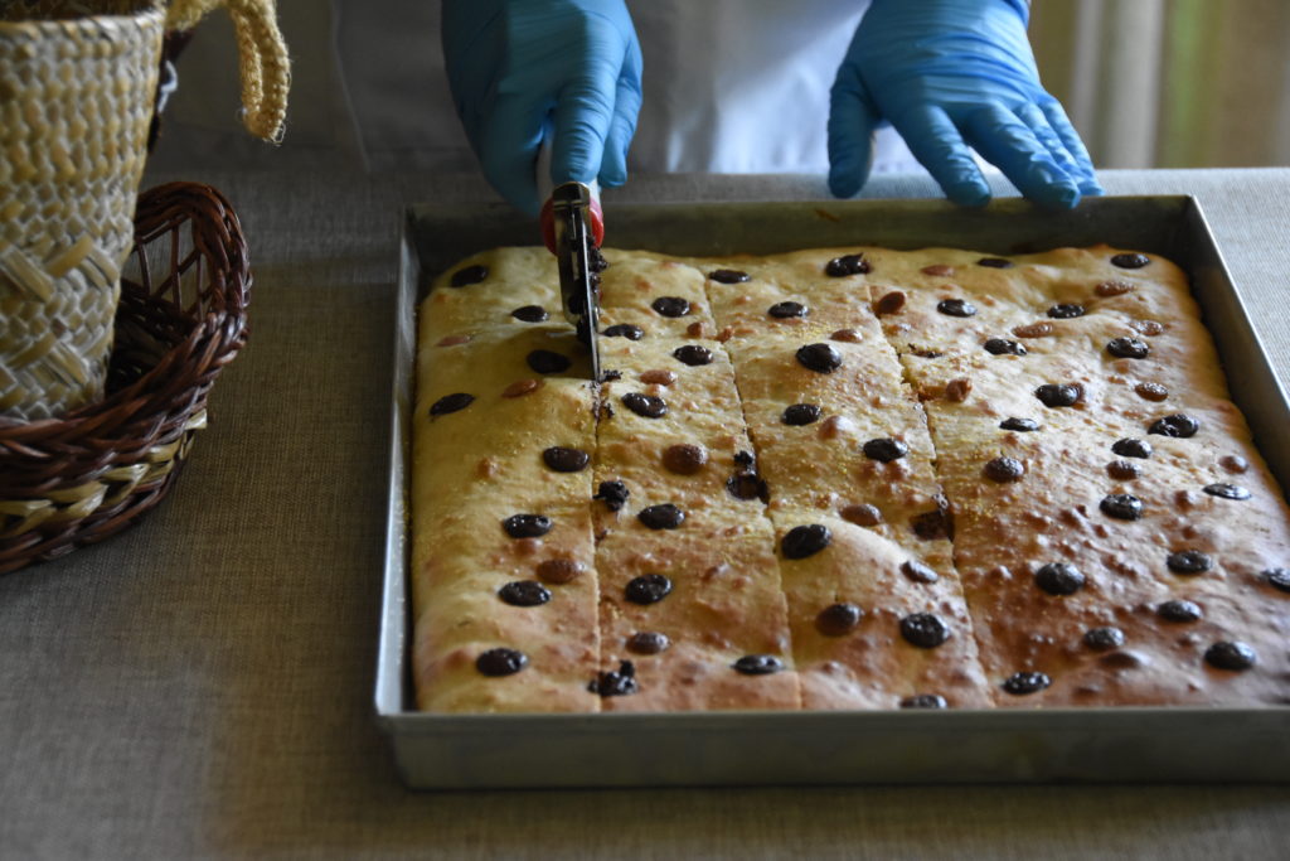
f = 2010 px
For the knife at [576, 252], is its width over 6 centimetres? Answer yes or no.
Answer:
No.
